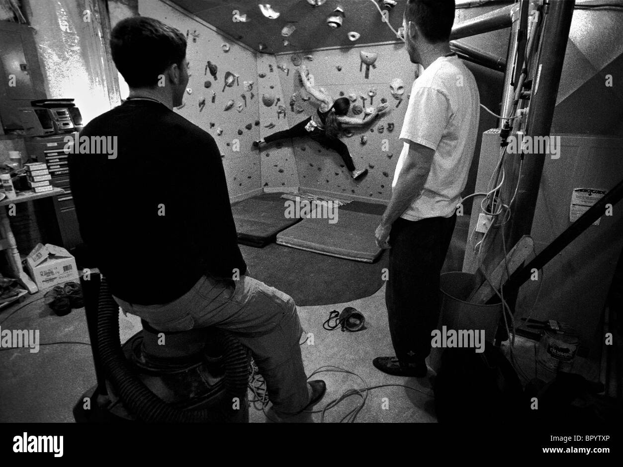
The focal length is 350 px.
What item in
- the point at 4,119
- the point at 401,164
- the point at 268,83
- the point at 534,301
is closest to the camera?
the point at 401,164

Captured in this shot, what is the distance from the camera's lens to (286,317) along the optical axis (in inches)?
54.4

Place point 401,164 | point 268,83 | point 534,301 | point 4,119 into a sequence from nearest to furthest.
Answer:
point 401,164 → point 534,301 → point 4,119 → point 268,83

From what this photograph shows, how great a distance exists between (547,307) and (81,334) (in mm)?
2987

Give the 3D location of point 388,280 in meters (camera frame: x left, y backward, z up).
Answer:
(-0.39, -1.78, -0.24)

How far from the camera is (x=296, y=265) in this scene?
3228 mm

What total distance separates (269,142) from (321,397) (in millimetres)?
4380

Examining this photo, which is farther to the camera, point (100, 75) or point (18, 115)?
point (100, 75)

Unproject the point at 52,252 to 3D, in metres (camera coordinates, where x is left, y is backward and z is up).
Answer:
(2.16, -2.94, -0.16)

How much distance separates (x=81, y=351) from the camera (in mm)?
2173

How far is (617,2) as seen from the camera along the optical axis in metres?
1.83

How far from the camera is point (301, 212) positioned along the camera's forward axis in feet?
14.9

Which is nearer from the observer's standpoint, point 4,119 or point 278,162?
point 4,119

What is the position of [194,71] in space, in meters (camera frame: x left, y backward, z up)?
(1.41, -4.25, 1.95)

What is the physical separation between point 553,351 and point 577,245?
2.05 ft

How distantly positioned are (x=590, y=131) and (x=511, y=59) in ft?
2.19

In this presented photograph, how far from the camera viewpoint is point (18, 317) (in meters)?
2.50

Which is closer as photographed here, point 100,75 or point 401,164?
point 401,164

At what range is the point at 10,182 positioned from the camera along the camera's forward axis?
102 inches

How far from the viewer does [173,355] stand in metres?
1.21

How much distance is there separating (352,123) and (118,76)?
2.81 meters

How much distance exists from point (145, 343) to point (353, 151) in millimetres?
4295

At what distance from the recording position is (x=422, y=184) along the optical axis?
60.2 inches
